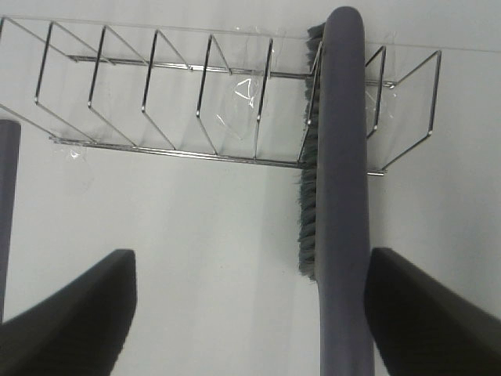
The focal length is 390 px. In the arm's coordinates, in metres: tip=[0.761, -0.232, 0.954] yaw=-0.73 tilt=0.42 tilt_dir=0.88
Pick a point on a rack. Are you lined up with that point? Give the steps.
Rack: at (75, 140)
Where the gripper would land: (247, 222)
Gap right in the image ≈ -0.166 m
Gap up in the image ≈ 0.077 m
Image right, in the arm's axes = (cos(yaw), sin(yaw)) = (cos(-0.73), sin(-0.73)) = (0.745, -0.667)
Image up, in the arm's axes = (-sin(yaw), cos(yaw)) = (0.667, 0.745)
Move = gap right × image right + gap up × image up = -0.166 × (0.745, -0.667) + 0.077 × (0.667, 0.745) = (-0.072, 0.168) m
Goal = tip + move = (0.761, -0.232) + (-0.072, 0.168) = (0.689, -0.064) m
Length of the move = √((-0.072)² + 0.168²) = 0.183 m
Lined up (within 0.02 m)? 0.183 ≥ 0.02, so no
